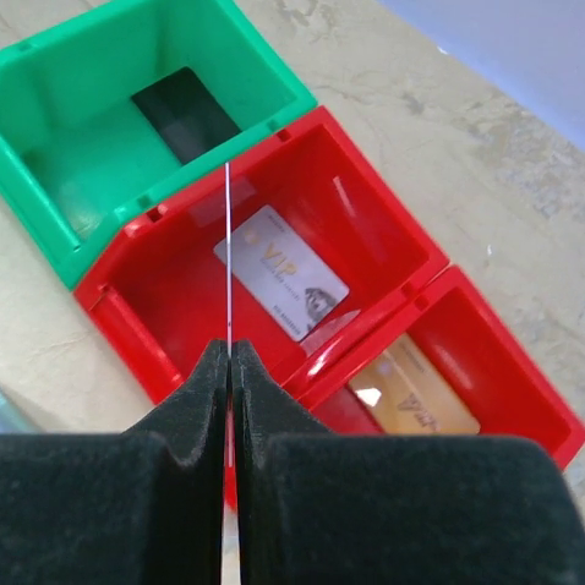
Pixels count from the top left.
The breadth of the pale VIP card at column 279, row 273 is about 5.6 cm.
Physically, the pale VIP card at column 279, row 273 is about 8.5 cm in length.
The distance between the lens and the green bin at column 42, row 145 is 32.7 cm.
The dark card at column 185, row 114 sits 34.9 cm from the camera.
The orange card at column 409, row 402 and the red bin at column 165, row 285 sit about 18.2 cm from each other.
